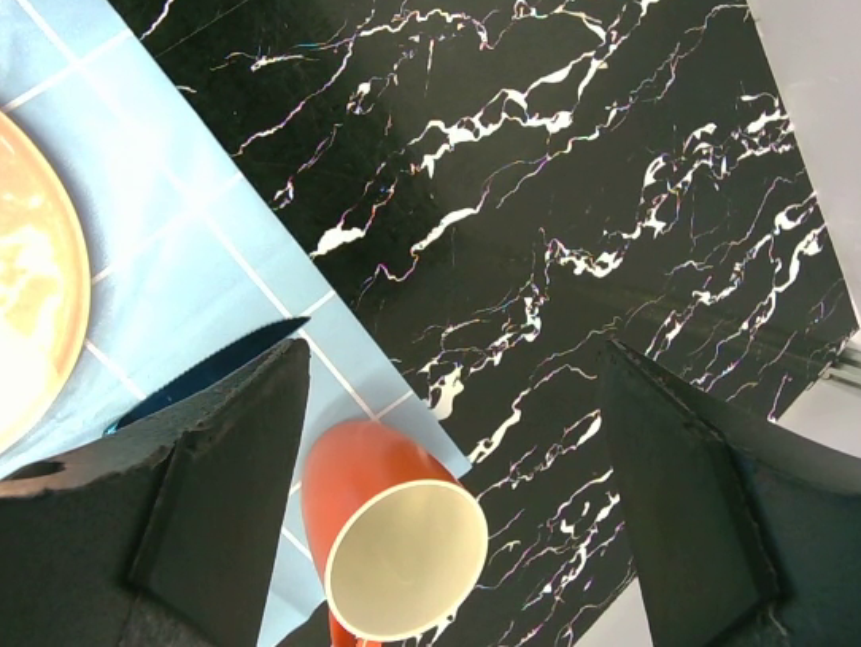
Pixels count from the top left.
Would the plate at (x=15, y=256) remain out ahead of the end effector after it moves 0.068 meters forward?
Yes.
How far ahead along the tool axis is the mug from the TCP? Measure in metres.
Roughly 0.030 meters.
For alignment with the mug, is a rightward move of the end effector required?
No.
